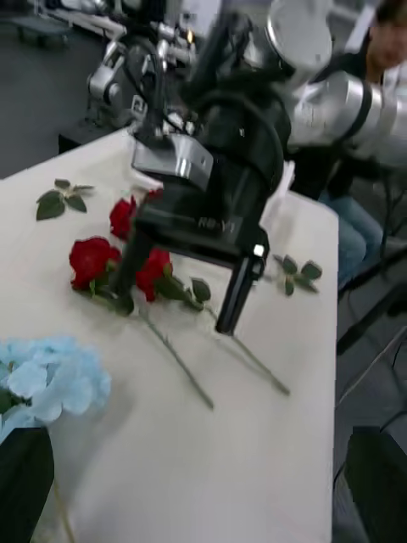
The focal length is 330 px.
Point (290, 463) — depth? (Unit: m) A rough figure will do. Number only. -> 0.41
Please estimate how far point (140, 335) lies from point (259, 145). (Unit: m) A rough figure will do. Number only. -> 0.32
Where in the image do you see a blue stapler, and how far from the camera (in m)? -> Blue stapler not found.
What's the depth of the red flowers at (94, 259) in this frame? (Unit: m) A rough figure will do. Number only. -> 0.49
